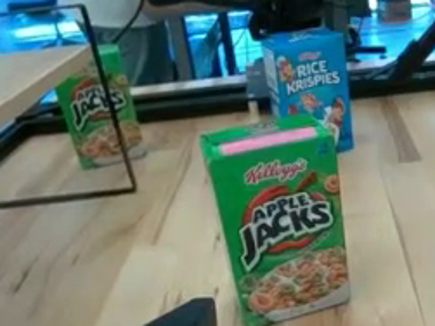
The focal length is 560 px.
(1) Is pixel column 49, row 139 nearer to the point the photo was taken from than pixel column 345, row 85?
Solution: no
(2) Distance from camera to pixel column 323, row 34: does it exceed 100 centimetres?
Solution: no
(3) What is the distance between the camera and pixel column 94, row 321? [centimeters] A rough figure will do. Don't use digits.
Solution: forty centimetres
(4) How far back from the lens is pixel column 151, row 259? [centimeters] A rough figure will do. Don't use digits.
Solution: forty-seven centimetres
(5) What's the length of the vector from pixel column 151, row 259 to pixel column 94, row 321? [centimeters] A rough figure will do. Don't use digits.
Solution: eight centimetres
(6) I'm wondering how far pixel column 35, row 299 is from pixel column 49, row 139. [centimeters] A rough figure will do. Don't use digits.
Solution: thirty-nine centimetres
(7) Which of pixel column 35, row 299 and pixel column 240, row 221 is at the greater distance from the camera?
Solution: pixel column 35, row 299
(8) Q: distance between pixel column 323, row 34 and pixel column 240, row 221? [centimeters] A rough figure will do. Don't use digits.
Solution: twenty-nine centimetres
